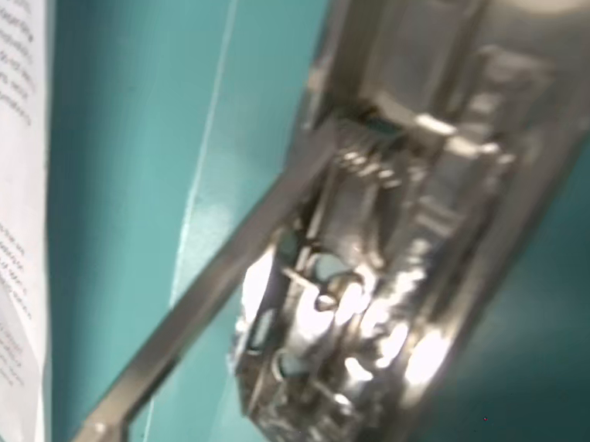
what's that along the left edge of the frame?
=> It's a white sheet of paper with printed text on it.
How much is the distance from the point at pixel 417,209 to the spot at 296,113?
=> About 25 mm
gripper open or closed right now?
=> Can't tell, no gripper clearly visible.
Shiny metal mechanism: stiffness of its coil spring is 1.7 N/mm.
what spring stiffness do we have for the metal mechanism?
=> 1.7 N/mm
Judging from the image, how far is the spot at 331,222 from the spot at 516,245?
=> About 26 mm
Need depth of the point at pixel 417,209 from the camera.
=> About 79 mm
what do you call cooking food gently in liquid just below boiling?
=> Simmering
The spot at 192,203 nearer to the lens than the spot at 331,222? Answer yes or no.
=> No
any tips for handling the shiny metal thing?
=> Grip it gently but firmly by its solid outer edge, keeping clear of the spring and thin moving parts.
